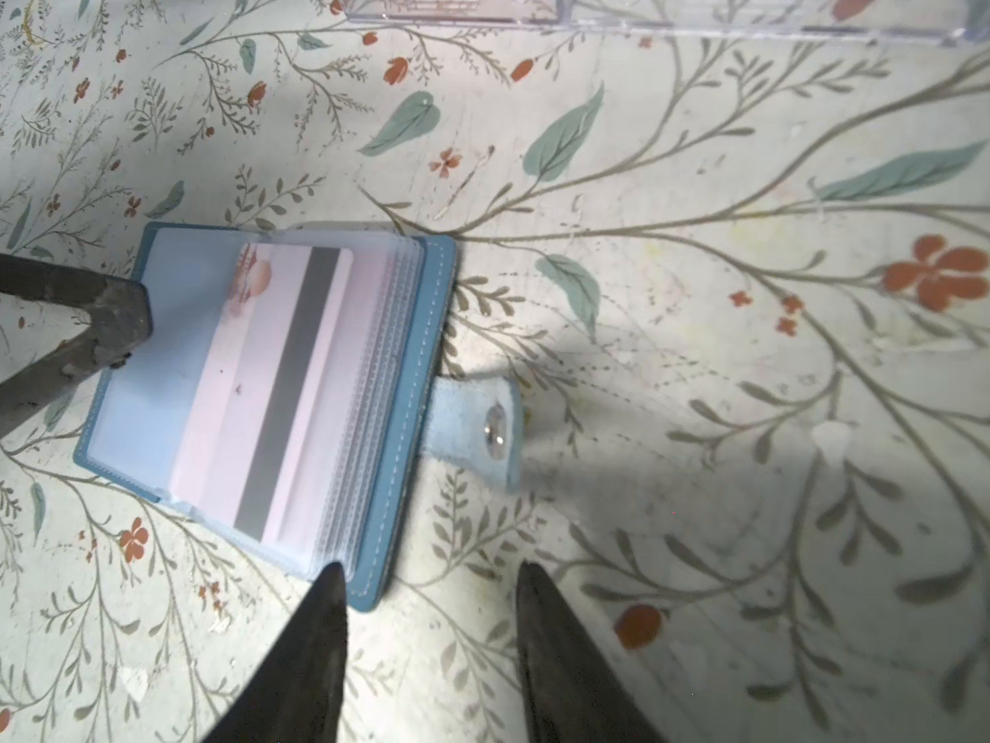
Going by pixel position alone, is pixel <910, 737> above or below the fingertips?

Below.

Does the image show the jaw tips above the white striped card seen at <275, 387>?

No.

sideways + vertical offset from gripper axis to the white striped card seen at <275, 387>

2 inches to the left / 0 inches up.

